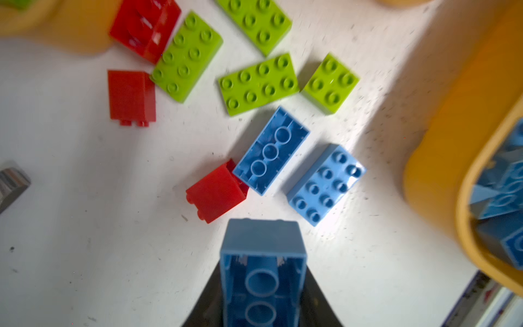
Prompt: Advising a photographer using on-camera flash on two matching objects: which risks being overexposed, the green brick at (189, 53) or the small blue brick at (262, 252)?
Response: the small blue brick

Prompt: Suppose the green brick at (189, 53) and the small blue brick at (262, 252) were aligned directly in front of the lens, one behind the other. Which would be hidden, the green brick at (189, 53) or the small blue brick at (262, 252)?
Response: the green brick

